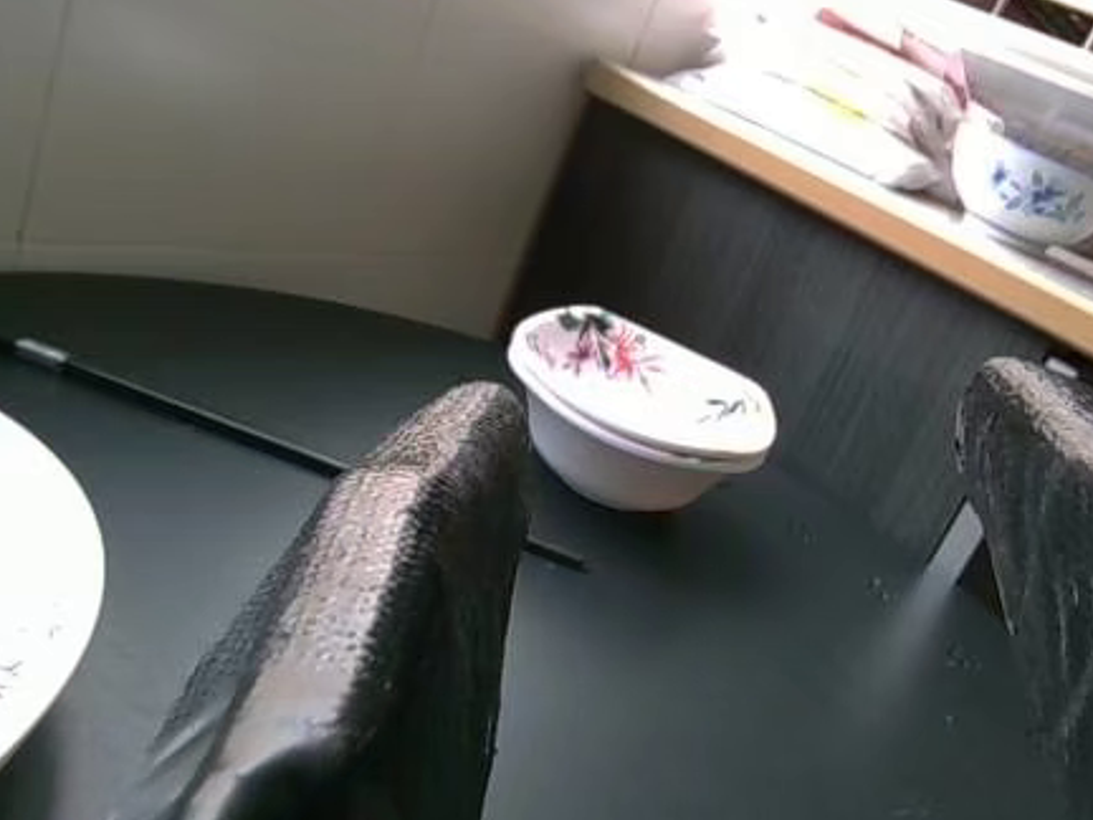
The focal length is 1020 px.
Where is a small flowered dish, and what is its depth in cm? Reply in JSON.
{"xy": [623, 375], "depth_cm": 57.0}
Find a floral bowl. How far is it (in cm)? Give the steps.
Pixel: (1023, 193)
Edge pixels: (1003, 231), (1047, 157)
Apparent span = √((1047 - 1003)² + (231 - 157)²) = 86 px
True span ≈ 5.5 cm
Depth = focal length · true span / apparent span = 1020 · 5.5 / 86 = 65.2 cm
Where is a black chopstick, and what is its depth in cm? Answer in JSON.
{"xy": [39, 353], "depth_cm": 41.7}
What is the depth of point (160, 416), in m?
0.418
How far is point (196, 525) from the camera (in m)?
0.362
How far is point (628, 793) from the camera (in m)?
0.330
